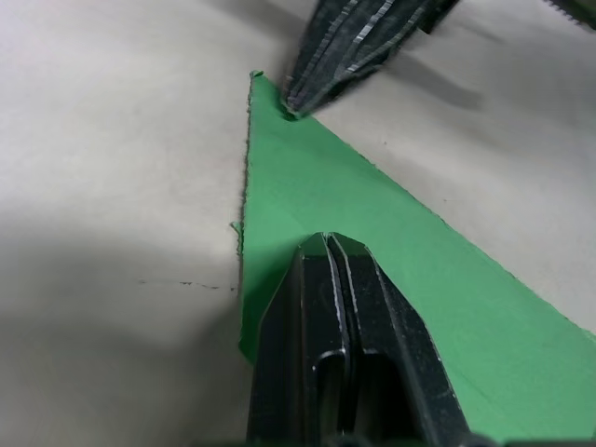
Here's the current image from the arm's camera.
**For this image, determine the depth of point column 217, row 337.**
That's 8.5 cm.

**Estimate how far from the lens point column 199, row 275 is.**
Its depth is about 9.1 cm.

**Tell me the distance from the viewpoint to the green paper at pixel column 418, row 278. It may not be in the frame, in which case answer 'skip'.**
10.3 cm, roughly.

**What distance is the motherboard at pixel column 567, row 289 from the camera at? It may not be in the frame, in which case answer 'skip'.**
skip

